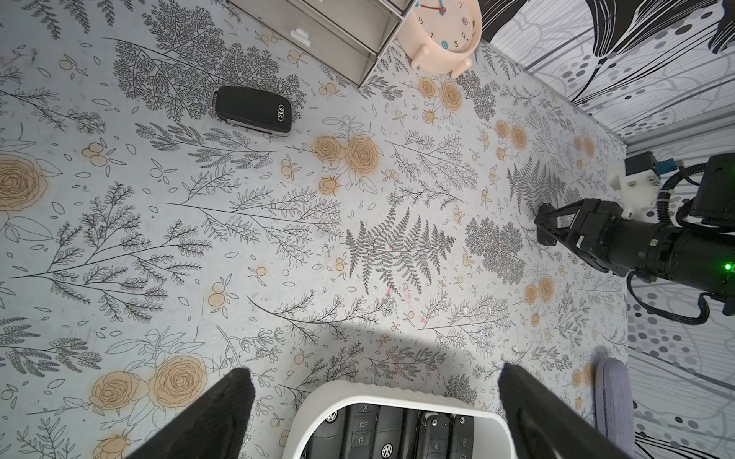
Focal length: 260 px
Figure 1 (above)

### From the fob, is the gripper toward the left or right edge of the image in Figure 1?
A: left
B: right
B

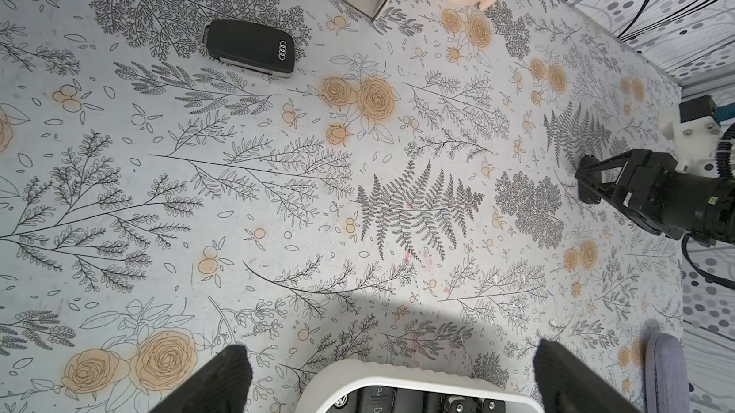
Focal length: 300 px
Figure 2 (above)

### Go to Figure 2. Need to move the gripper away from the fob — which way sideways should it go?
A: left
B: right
B

